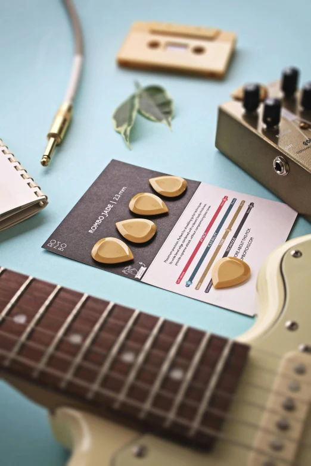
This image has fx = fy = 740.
Based on this photo, what's the distance between the cassette tape located at (177, 49) and the fret wire located at (187, 380)? A rough figure will do. Tell me briefly. Answer: Approximately 34 cm.
What is the longest dimension of the fret wire located at (187, 380)? A rough figure will do. Tell me briefly. Answer: 5 cm or so.
gripper aperture needed for the gold guitar jack plug located at (57, 131)? A rough figure will do. Tell me briefly. Answer: I'd estimate 1 cm.
How much jaw opening does the variegated leaf sprig located at (145, 106) require? A rough figure will do. Tell me briefly. Answer: 5 cm or so.
